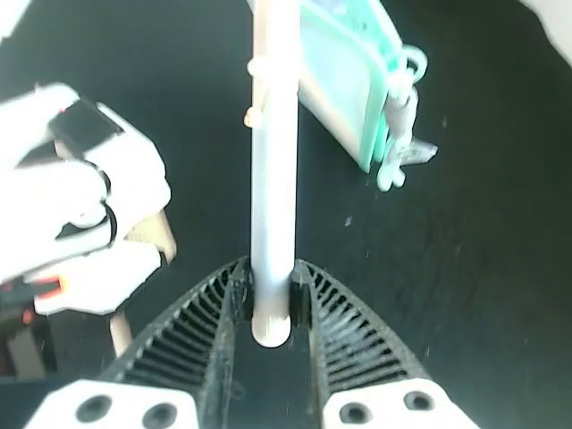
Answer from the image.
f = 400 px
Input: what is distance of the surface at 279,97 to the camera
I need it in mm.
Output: 124 millimetres
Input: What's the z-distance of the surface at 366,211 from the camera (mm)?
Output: 380 millimetres
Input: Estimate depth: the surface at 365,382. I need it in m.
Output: 0.085 metres
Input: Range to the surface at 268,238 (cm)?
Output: 13.2 centimetres
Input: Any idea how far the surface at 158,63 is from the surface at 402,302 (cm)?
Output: 32.4 centimetres
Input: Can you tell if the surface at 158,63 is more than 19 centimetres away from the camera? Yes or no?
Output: Yes
